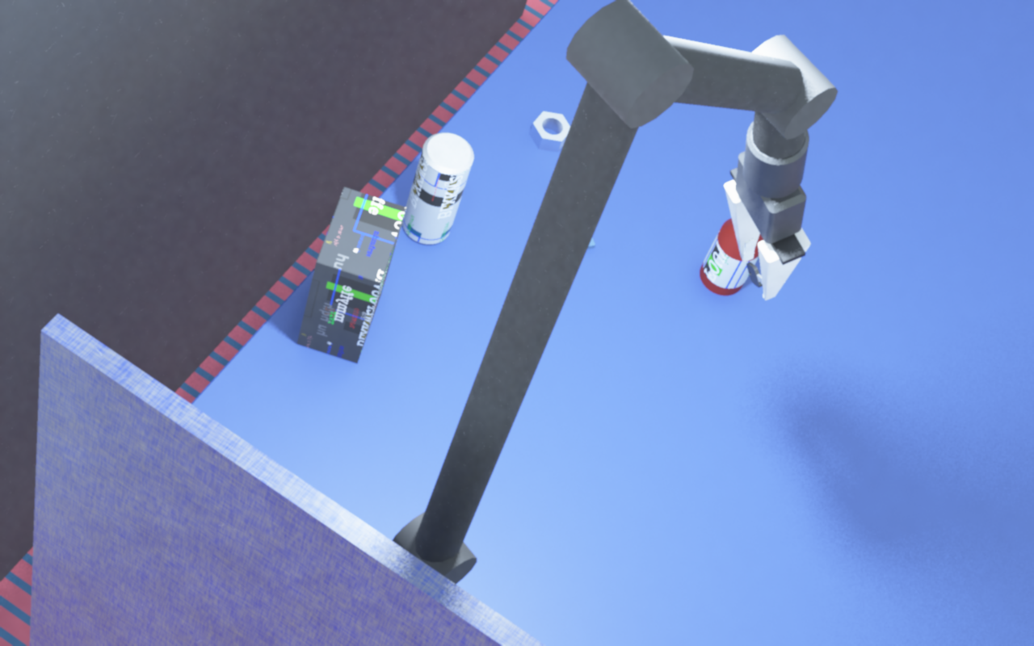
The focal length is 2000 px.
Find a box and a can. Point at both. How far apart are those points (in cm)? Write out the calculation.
Box: at (350, 274), depth ≈ 191.8 cm
Can: at (437, 187), depth ≈ 205.2 cm
Gap in the image plane ≈ 12.1 cm
Depth gap = 205.2 - 191.8 = 13.4 cm
Distance = √(gap in the image plane² + depth gap²) = √(12.1² + 13.4²) = 18.1 cm
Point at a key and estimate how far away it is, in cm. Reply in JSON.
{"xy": [754, 274], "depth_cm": 177.3}
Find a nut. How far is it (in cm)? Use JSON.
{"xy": [552, 124], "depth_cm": 225.6}
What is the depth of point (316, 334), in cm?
201.4
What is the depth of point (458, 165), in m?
2.036
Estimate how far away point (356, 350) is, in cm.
202.0
